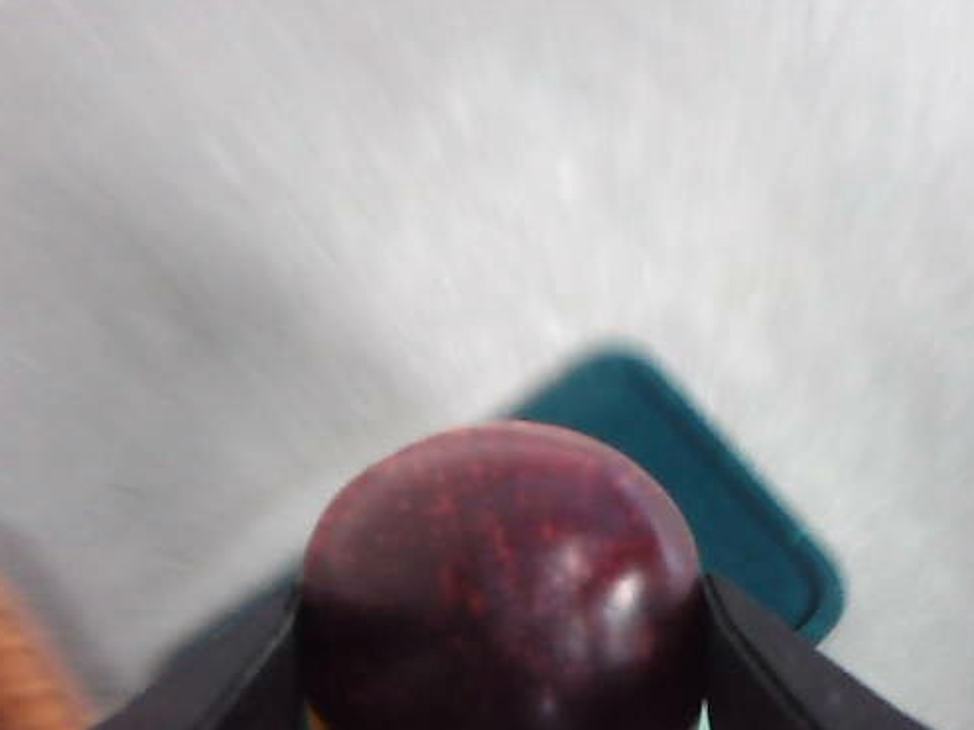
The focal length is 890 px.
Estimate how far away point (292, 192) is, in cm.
44.5
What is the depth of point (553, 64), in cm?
49.6
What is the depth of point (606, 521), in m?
0.11
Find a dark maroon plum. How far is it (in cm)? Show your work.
Position in the image: (503, 600)
Opposite edges: (302, 642), (702, 642)
Span in pixels = 702 - 302 = 400 px
True span ≈ 4.9 cm
Depth = focal length · true span / span in pixels = 890 · 4.9 / 400 = 10.9 cm
